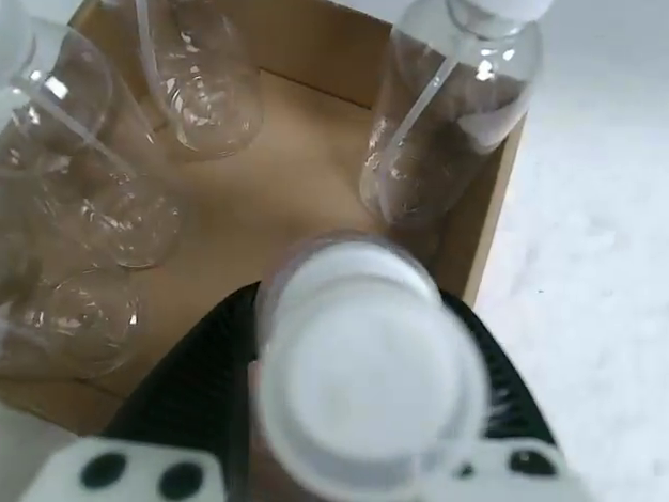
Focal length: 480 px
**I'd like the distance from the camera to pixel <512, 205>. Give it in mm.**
214

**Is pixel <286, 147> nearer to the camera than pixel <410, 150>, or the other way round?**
pixel <410, 150>

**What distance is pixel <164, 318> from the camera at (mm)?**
190

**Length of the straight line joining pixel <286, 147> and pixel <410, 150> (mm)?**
78

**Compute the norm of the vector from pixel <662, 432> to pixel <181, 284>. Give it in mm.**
199

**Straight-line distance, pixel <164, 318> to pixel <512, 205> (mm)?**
155

